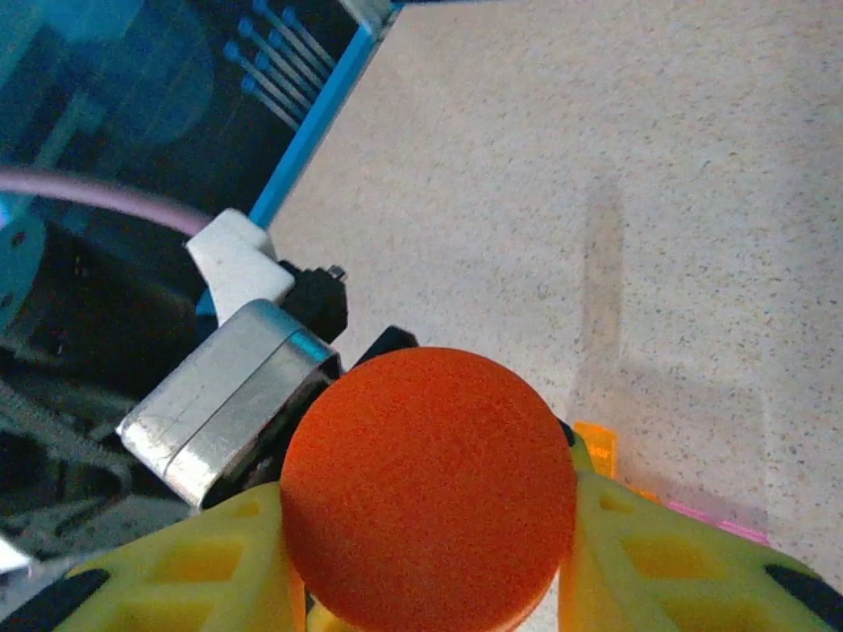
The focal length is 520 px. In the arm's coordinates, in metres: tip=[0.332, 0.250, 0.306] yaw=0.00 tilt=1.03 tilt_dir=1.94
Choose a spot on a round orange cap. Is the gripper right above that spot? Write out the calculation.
Round orange cap: pixel (428, 487)
Going straight down, the gripper lands at: (431, 512)
Gap right in the picture ≈ 0.009 m
Gap up in the picture ≈ 0.002 m
Picture right, in the arm's axes = (cos(yaw), sin(yaw)) = (cos(0.00), sin(0.00)) = (1.000, 0.000)
Picture up, in the arm's axes = (-sin(yaw), cos(yaw)) = (0.000, 1.000)
Move = gap right × picture right + gap up × picture up = 0.009 × (1.000, 0.000) + 0.002 × (0.000, 1.000) = (0.009, 0.002) m
New position = tip + move = (0.332, 0.250) + (0.009, 0.002) = (0.341, 0.252) m
Length of the move = √(0.009² + 0.002²) = 0.009 m
Lined up (within 0.02 m)? 0.009 < 0.02, so yes
